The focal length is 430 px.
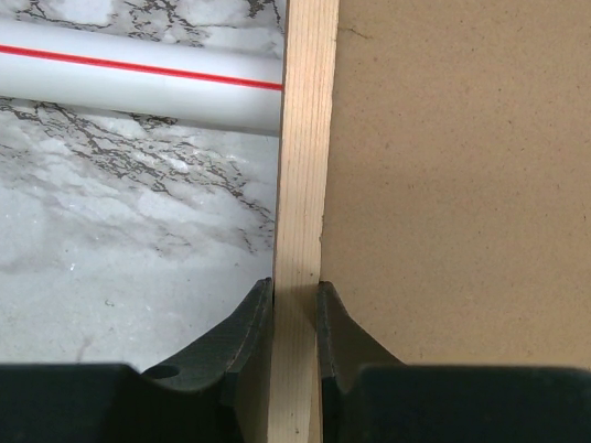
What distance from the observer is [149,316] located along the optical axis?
0.178 m

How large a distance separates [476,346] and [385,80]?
107 millimetres

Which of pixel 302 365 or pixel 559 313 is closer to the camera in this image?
pixel 302 365

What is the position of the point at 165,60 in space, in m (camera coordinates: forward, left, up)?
(0.148, 0.043, 0.054)

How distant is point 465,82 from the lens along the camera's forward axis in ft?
0.507

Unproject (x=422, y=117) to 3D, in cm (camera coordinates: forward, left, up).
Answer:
(15.5, -4.6, 3.7)

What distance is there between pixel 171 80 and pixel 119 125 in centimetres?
3.7

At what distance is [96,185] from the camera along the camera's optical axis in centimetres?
17.3

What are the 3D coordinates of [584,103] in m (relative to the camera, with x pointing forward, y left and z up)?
(0.157, -0.109, 0.045)

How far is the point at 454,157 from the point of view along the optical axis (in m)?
0.156

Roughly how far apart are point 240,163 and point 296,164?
0.048 m

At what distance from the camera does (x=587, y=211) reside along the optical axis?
161 mm

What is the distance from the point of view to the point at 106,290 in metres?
0.176

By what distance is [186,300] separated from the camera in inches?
7.04

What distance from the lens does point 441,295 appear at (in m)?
0.160

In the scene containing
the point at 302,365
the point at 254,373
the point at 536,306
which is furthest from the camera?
the point at 536,306

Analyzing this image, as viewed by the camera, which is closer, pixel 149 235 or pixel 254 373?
pixel 254 373

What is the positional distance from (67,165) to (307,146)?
0.325ft

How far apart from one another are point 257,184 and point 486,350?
4.45 inches

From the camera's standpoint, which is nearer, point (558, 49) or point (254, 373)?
point (254, 373)

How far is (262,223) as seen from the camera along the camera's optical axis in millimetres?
179

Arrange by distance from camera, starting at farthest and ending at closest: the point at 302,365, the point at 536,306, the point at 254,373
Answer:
1. the point at 536,306
2. the point at 302,365
3. the point at 254,373
